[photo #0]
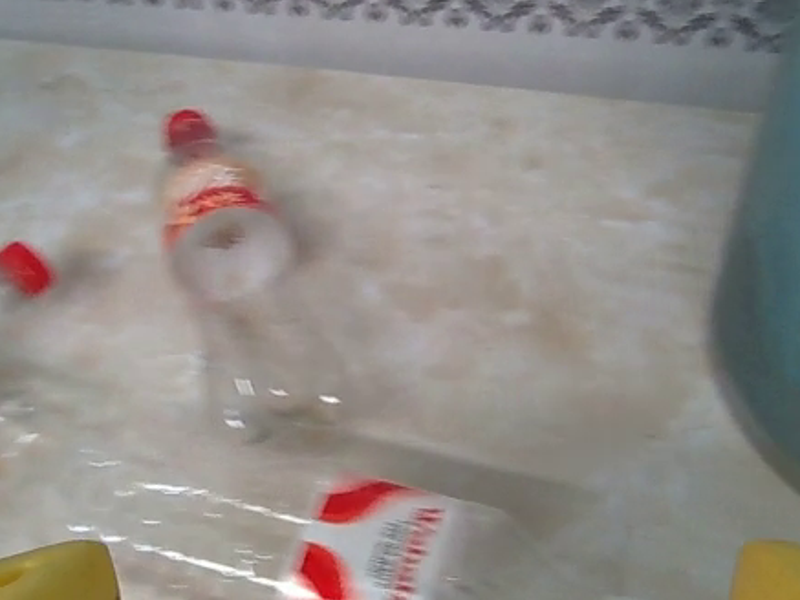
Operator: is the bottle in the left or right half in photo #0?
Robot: Left
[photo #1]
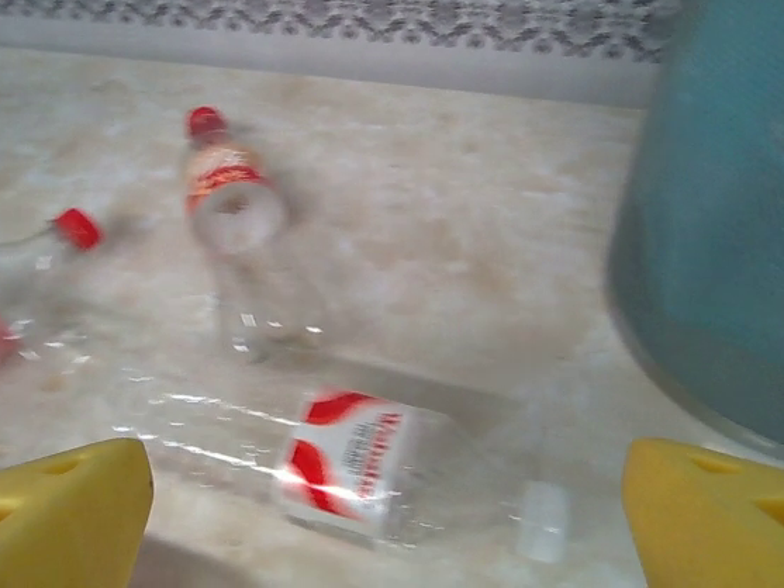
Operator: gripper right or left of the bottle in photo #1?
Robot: Right
